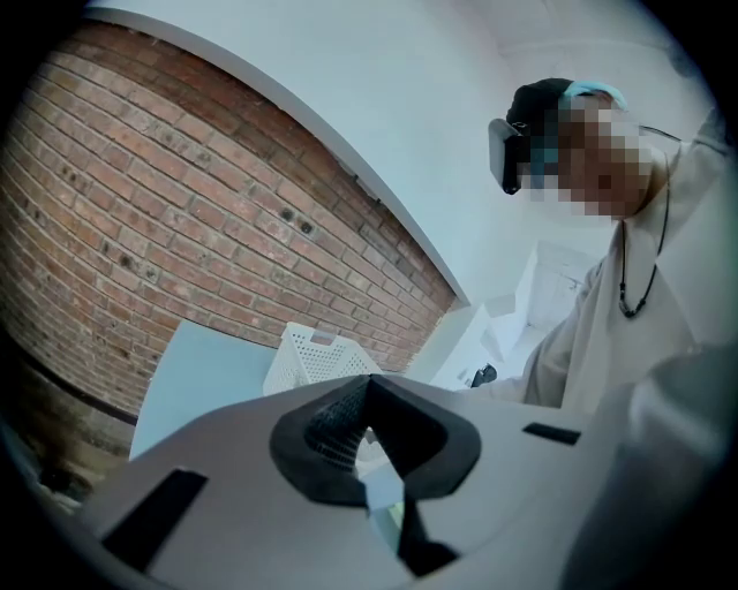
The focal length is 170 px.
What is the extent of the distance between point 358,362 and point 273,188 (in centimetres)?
58.3

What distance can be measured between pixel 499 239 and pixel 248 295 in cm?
145.0

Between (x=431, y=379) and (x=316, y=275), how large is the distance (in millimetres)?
1026

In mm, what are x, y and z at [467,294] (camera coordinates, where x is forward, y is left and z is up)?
(997, -610, -18)

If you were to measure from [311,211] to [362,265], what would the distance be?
28.0cm

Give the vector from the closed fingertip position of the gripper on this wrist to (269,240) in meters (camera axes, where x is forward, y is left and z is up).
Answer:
(0.359, 0.311, 0.209)

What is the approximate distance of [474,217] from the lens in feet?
2.486

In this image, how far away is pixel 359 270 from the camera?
681mm

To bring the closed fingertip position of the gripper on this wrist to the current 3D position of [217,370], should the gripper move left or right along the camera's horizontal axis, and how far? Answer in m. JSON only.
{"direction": "left", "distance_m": 0.414}

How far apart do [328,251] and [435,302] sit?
2.568 feet

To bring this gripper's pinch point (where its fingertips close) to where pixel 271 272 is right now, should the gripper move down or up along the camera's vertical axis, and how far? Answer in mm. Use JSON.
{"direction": "up", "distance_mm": 114}

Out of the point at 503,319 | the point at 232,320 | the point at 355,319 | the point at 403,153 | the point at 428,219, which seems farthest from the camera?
the point at 503,319

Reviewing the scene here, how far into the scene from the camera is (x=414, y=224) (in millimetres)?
585

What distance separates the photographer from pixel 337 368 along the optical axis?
55.1 centimetres

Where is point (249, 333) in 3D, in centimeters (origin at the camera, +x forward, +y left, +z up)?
(53.1, 42.3, -14.8)

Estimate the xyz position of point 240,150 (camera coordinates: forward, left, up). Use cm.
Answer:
(32.5, 35.1, 38.5)

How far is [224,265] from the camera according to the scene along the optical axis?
0.420m

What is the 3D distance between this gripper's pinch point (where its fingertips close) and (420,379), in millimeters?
1228

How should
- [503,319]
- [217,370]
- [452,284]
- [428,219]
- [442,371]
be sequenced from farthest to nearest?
1. [503,319]
2. [442,371]
3. [452,284]
4. [428,219]
5. [217,370]

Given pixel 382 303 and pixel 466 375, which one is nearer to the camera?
pixel 382 303

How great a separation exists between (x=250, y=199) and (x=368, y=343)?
2.586 ft

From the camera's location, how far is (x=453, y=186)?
60.3cm

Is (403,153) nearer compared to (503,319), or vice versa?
(403,153)

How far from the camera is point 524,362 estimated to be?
4.257 metres

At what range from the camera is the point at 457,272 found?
832 millimetres

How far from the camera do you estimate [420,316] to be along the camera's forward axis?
1041 millimetres

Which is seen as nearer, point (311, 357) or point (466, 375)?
point (311, 357)
